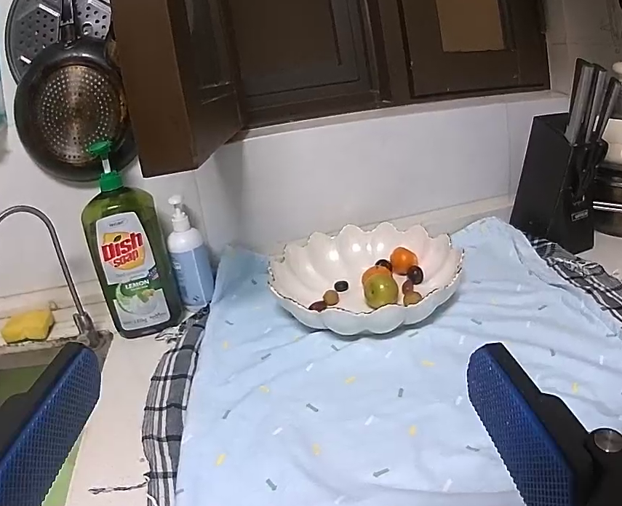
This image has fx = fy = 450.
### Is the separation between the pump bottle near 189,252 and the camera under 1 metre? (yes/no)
yes

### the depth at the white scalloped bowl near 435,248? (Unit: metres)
0.686 metres

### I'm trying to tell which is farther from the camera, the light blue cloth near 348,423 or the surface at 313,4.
the surface at 313,4

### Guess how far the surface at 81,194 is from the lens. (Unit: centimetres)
66.4 centimetres

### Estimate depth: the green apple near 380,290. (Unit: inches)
24.1 inches

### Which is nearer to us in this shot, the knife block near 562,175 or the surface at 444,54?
the knife block near 562,175

